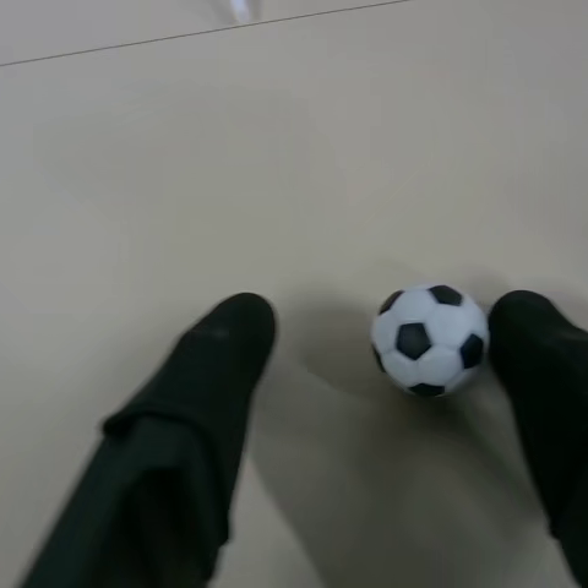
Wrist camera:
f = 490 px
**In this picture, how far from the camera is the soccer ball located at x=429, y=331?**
89mm

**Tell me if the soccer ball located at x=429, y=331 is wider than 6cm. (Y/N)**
N

